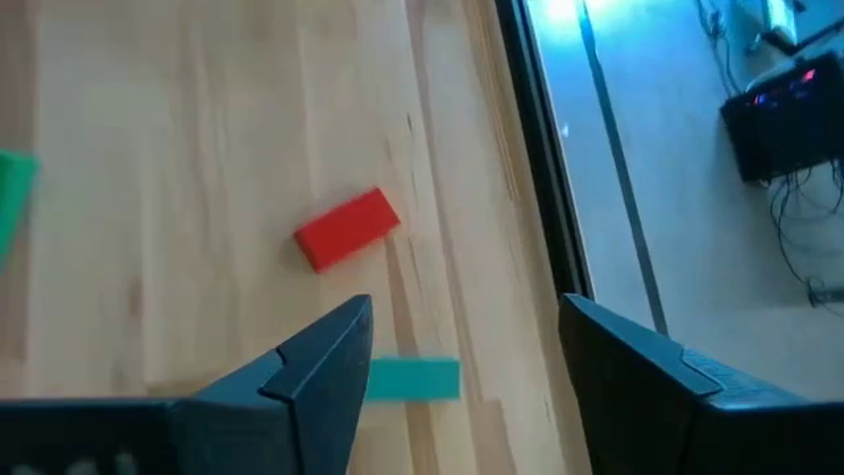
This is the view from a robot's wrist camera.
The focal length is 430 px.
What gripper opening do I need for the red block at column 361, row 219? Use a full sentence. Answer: The red block at column 361, row 219 has a width of 0.029 m.
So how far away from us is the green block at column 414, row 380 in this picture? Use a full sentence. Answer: The z-distance from the camera to the green block at column 414, row 380 is 0.261 m.
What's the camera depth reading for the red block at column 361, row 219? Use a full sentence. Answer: The image puts the red block at column 361, row 219 at a depth of 0.269 m.
